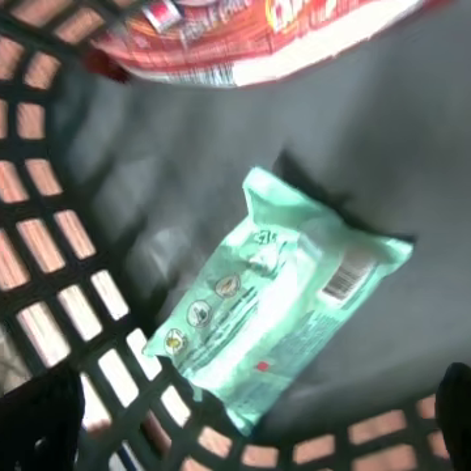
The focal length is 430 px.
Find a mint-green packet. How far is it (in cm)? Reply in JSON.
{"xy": [295, 270], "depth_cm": 18.5}
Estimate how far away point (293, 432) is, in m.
0.227
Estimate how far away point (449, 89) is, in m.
0.192
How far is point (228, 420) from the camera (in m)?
0.232
